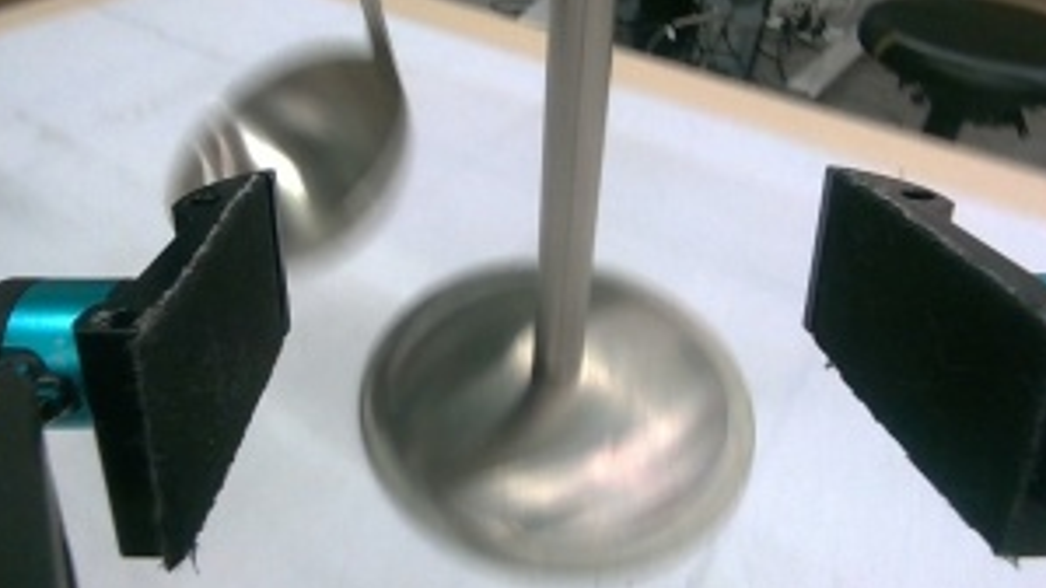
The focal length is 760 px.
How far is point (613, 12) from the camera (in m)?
0.207
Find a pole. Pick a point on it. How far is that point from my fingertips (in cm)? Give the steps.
Where the fingertips would meet: at (528, 232), depth ≈ 11.2 cm
Pole: at (585, 68), depth ≈ 21.3 cm
Forward = object depth − fingertip depth = 21.3 − 11.2 = 10.1 cm
Right of the fingertips ≈ 2.4 cm
Down from the fingertips ≈ -4.0 cm
Straight-line distance = √(forward² + right² + down²) = √(10.1² + 2.4² + (-4.0)²) = 11.1 cm
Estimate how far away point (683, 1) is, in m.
1.899
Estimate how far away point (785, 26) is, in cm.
199.8
